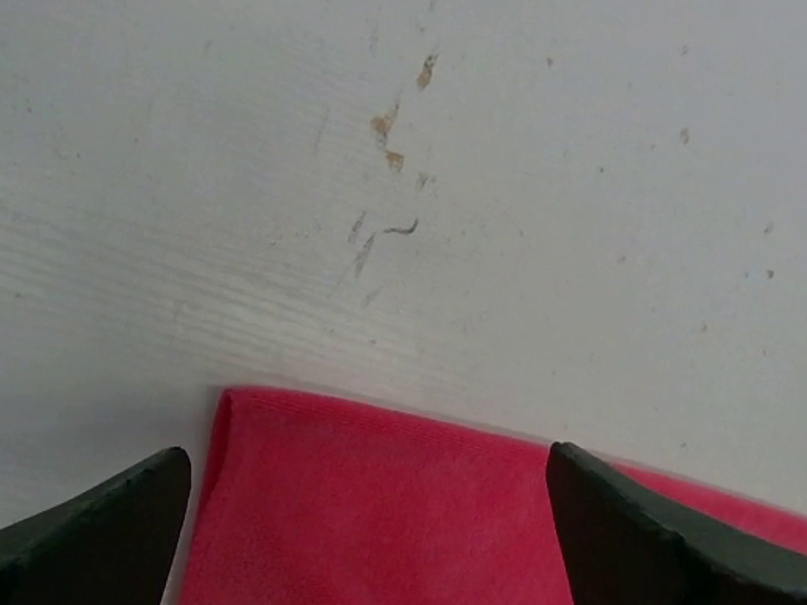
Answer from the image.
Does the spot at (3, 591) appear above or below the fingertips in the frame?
below
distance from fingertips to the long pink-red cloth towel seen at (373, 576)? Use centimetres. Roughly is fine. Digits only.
11
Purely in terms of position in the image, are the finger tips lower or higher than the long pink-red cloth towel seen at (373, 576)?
higher
